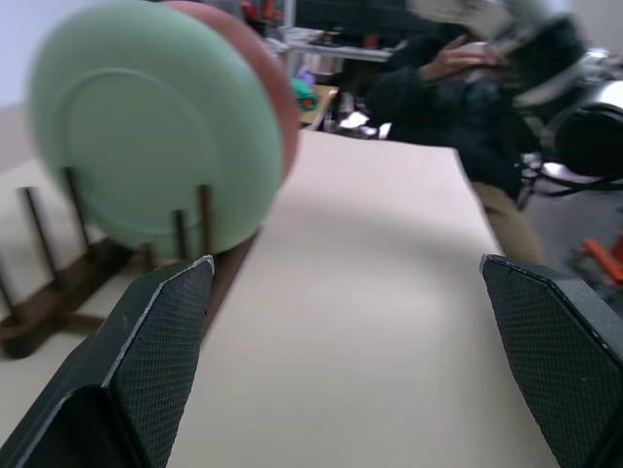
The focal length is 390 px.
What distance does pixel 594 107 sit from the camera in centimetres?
30.8

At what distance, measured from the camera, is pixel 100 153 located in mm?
265

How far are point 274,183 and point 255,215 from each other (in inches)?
1.13

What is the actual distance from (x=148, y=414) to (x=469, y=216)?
0.47 metres

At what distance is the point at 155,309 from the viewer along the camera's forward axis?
6.9cm

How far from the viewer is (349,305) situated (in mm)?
316

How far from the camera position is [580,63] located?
0.32m

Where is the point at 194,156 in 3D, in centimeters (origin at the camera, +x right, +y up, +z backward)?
(-7.8, 5.1, -25.5)

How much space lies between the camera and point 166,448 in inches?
2.76

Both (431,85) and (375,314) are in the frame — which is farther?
(431,85)

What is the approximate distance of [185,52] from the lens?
0.756 ft

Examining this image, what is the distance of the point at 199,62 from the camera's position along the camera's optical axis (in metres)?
0.23

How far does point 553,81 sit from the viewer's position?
1.075 feet

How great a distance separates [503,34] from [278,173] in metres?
0.23

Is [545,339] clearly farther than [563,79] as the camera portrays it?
No

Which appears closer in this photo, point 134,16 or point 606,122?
point 134,16

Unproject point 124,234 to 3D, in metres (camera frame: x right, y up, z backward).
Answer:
(-0.147, 0.000, -0.301)

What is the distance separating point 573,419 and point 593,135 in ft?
1.08

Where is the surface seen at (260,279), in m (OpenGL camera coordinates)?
(-0.045, -0.041, -0.339)

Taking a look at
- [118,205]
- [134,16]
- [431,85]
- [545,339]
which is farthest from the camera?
[431,85]

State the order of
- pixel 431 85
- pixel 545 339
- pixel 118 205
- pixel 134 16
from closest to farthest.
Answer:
pixel 545 339 → pixel 134 16 → pixel 118 205 → pixel 431 85

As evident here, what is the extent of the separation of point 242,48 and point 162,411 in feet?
0.88
